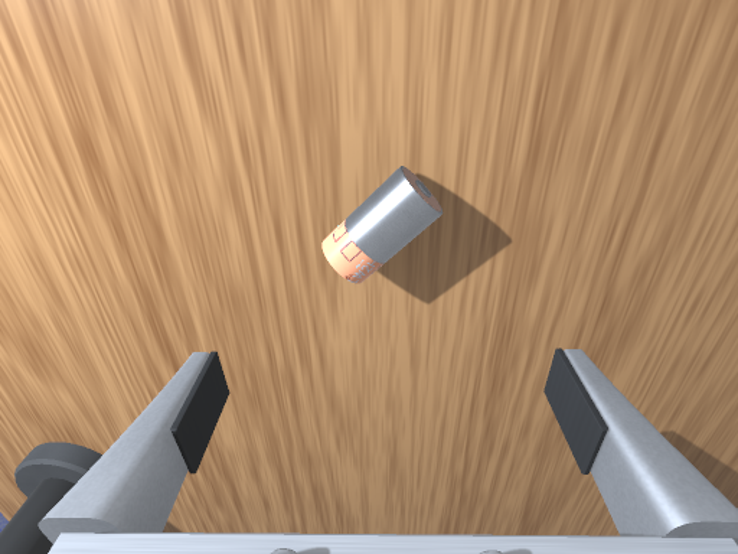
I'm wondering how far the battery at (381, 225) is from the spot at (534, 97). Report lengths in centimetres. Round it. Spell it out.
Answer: Ten centimetres.
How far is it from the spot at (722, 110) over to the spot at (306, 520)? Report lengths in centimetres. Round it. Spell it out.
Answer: Forty-six centimetres.
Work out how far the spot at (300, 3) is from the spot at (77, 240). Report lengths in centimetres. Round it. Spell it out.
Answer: Twenty centimetres.
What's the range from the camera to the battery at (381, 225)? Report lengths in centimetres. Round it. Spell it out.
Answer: Twenty centimetres.
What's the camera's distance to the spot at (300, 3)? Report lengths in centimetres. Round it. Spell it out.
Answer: Eighteen centimetres.
